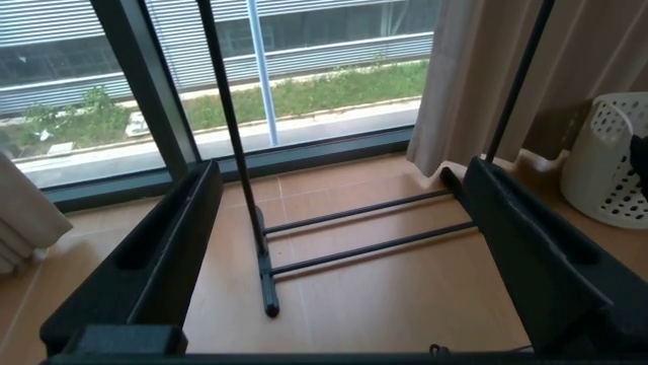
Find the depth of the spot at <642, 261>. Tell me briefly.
Close to 3 ft.
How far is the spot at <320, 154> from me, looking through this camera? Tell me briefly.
Maybe 5 ft.
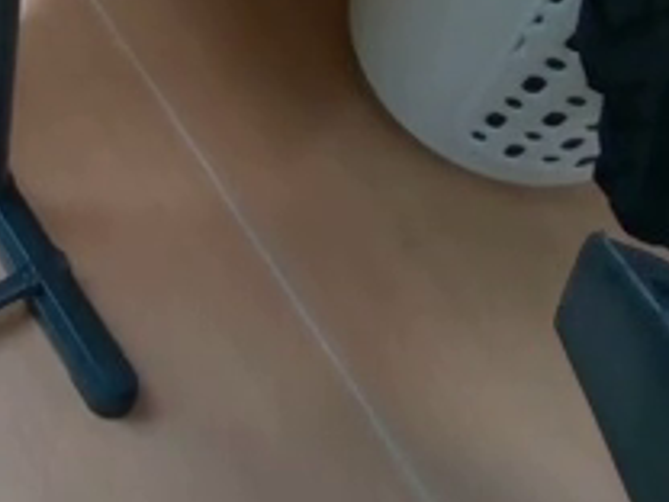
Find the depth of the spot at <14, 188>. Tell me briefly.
Close to 3 ft.
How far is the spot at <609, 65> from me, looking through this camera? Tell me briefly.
Maybe 2 ft.
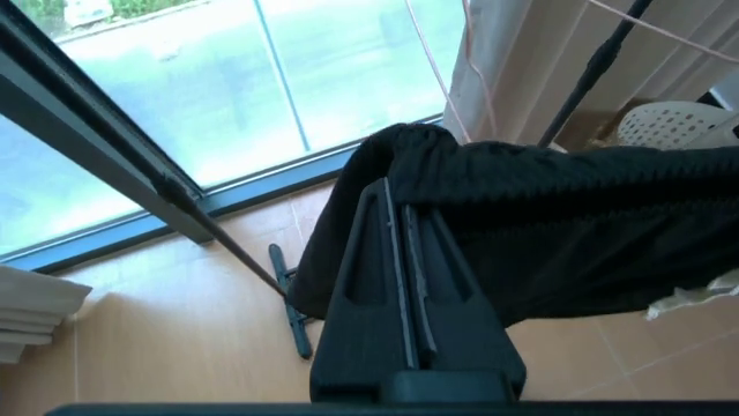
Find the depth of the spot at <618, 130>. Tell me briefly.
Close to 4 ft.
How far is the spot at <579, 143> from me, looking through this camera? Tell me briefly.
Maybe 4 ft.
